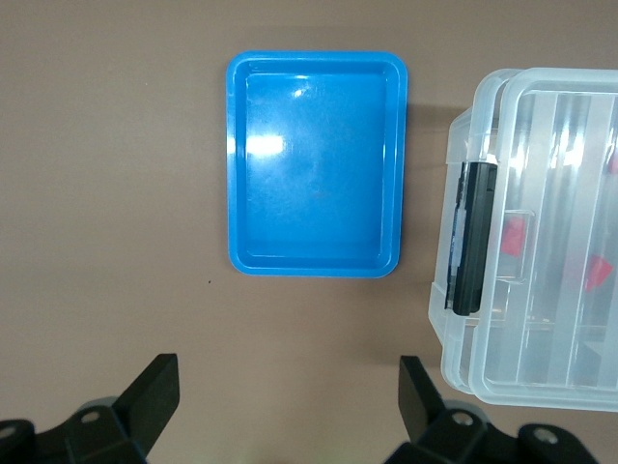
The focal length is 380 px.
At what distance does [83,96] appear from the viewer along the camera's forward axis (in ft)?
1.897

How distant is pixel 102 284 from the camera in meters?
0.625

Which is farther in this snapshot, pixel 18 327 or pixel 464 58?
pixel 18 327

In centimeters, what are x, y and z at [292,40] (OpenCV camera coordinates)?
(-3.0, -29.5, 56.1)

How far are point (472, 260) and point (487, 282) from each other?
0.032 meters

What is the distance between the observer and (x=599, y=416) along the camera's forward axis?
0.650m

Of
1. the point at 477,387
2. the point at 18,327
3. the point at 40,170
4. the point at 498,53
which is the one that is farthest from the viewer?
the point at 18,327

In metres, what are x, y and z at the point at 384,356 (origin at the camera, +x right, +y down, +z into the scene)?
(0.124, 0.204, 0.636)

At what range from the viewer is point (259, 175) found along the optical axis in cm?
59.1

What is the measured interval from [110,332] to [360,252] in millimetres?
447

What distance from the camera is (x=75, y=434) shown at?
0.099 meters

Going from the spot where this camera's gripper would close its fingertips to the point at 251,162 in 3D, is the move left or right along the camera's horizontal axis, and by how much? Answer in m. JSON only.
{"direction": "left", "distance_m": 0.085}

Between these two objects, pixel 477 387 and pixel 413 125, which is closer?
pixel 477 387

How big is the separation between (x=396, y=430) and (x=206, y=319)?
0.386m

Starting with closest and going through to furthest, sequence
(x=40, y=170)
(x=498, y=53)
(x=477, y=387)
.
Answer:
(x=477, y=387) < (x=498, y=53) < (x=40, y=170)

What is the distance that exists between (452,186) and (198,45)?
439 mm

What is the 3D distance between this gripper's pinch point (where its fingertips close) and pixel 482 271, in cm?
34.0

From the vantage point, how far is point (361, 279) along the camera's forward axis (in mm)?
615

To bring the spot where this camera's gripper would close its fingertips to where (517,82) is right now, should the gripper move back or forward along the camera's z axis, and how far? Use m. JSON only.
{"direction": "forward", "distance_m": 0.237}

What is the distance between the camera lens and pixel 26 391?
65.6cm

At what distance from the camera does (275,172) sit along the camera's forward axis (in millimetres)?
590

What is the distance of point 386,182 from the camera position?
58.1 cm

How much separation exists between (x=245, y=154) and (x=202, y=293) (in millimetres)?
240

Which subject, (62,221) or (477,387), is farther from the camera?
(62,221)

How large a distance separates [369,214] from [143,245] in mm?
372

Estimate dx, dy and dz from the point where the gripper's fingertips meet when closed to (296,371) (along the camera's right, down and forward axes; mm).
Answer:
(-16, 170, 478)

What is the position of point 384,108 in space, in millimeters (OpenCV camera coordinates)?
(111, -195, 571)
